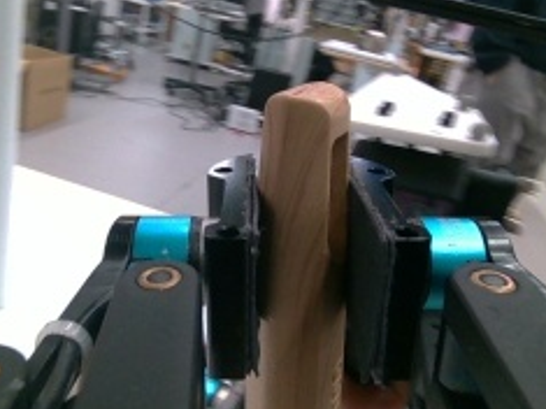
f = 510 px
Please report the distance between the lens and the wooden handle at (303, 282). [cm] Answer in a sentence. The depth is 9.3 cm.
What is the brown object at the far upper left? It is a cardboard box.
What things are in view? A gripper holding a piece of wood, a cardboard box, a white table, and a blurry room with equipment and a person are in view.
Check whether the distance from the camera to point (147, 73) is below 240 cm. nope
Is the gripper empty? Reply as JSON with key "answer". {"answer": "no"}
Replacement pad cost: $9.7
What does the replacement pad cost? The replacement pad costs $9.7.
